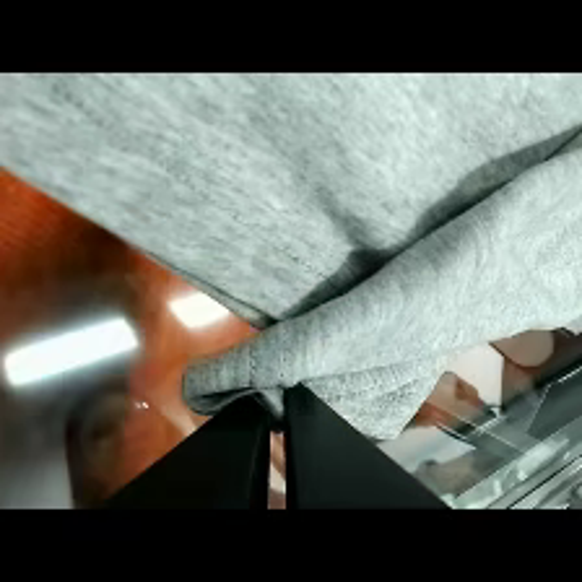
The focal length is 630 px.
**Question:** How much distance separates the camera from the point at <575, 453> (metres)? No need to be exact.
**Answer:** About 0.41 m

